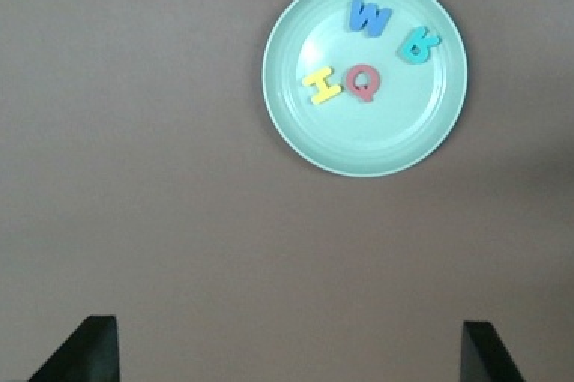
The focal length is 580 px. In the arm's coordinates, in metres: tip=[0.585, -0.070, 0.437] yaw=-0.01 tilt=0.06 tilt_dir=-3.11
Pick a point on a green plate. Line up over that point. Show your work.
Green plate: at (364, 124)
Spot straight below the gripper: (341, 152)
Offset right in the picture ≈ 0.023 m
Offset up in the picture ≈ 0.028 m
Picture right, in the arm's axes = (cos(yaw), sin(yaw)) = (cos(-0.01), sin(-0.01)) = (1.000, -0.010)
Picture up, in the arm's axes = (-sin(yaw), cos(yaw)) = (0.010, 1.000)
Move = offset right × picture right + offset up × picture up = 0.023 × (1.000, -0.010) + 0.028 × (0.010, 1.000) = (0.023, 0.028) m
New position = tip + move = (0.585, -0.070) + (0.023, 0.028) = (0.608, -0.042) m
Length of the move = √(0.023² + 0.028²) = 0.036 m
Lined up before the move (within 0.02 m)? 0.036 ≥ 0.02, so no
